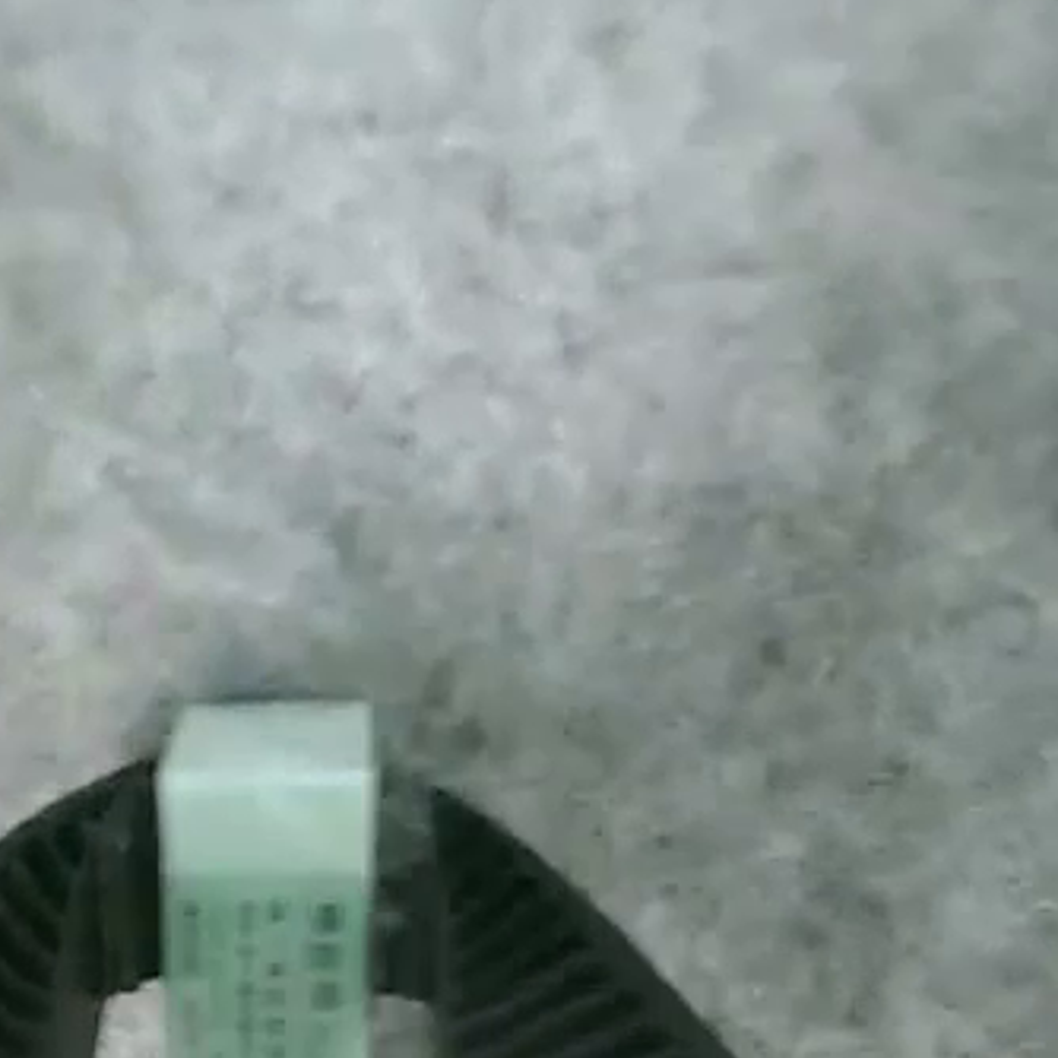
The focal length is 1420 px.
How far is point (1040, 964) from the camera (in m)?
0.129
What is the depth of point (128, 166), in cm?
11.1
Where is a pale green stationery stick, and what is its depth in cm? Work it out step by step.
Location: (264, 1027)
Endpoints: (166, 1023), (369, 1023)
Size in pixels = 369 - 166 = 203 px
Real size ≈ 1.6 cm
Distance from the camera = focal length * real size / size in pixels = 1420 * 1.6 / 203 = 11.2 cm
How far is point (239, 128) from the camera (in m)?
0.110
